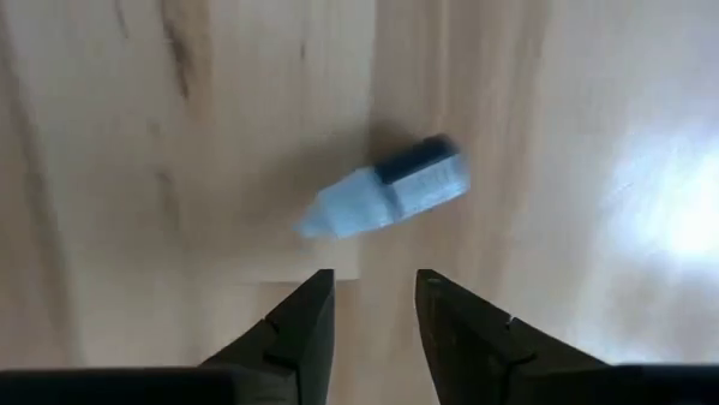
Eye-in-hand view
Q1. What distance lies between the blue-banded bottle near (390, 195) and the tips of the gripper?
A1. roughly 0.025 m

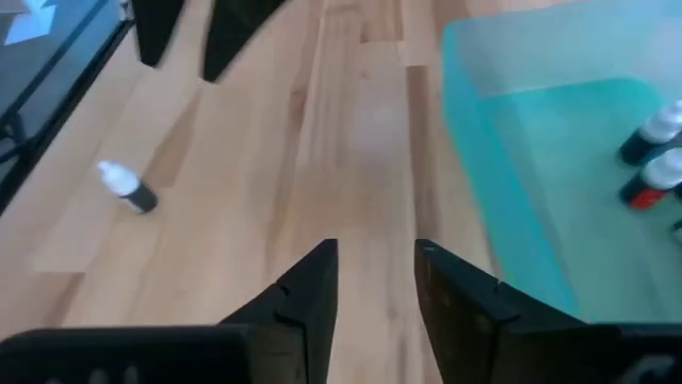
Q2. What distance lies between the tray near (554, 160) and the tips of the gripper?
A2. roughly 0.199 m

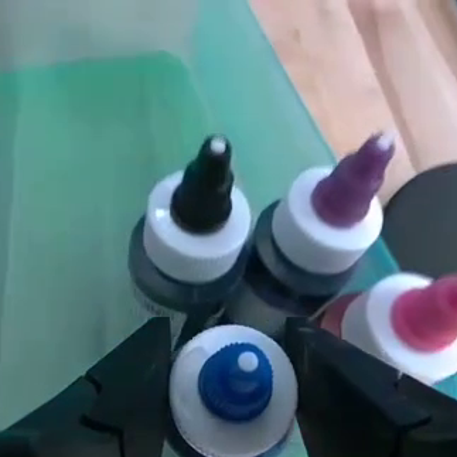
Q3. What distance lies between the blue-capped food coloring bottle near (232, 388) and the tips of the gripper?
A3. roughly 0.028 m

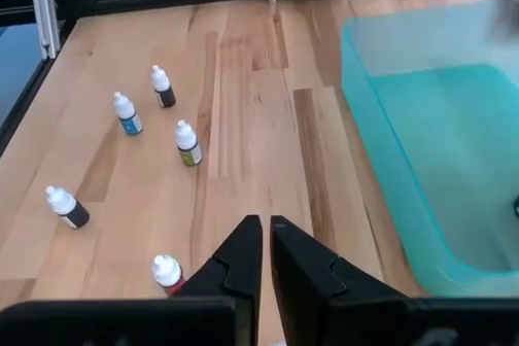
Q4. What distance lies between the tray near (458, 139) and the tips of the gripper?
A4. roughly 0.276 m

